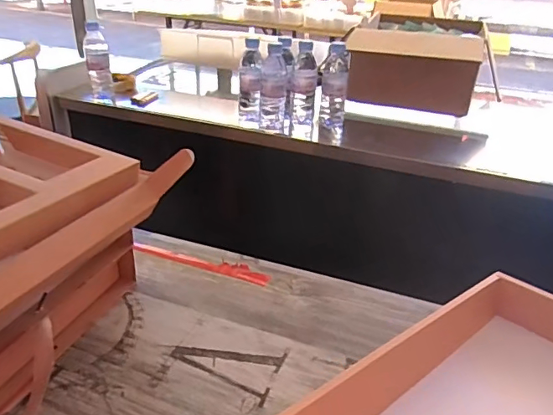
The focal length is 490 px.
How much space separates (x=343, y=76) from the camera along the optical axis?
107.9cm

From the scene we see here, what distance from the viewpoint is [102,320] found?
66.1 centimetres

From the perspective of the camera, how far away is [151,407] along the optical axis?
1.760 feet

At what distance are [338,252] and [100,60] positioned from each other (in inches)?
30.38

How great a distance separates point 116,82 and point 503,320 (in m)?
1.066

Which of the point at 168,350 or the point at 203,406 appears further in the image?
the point at 168,350

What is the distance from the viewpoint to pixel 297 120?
1.135m

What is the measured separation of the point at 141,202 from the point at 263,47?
0.625 m

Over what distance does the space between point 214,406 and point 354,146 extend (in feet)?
2.291

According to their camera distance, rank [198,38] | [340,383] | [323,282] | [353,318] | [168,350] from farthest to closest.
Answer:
[198,38] → [323,282] → [353,318] → [168,350] → [340,383]

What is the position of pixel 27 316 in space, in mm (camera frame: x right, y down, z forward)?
(-279, 122, 543)

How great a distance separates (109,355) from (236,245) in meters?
0.837

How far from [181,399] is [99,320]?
0.187 meters

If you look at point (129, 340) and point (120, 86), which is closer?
point (129, 340)

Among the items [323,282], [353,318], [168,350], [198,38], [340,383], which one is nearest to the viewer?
[340,383]

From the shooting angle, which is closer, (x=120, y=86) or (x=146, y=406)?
(x=146, y=406)

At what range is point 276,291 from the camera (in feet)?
2.370

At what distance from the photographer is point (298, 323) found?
2.165 feet

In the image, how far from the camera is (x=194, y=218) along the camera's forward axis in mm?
1457

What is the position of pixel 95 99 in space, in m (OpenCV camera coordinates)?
(-0.475, -0.285, 1.276)

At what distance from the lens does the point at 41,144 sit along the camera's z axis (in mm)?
612

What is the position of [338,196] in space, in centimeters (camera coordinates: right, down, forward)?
(15.9, -2.9, 123.7)

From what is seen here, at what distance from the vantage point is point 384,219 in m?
1.162
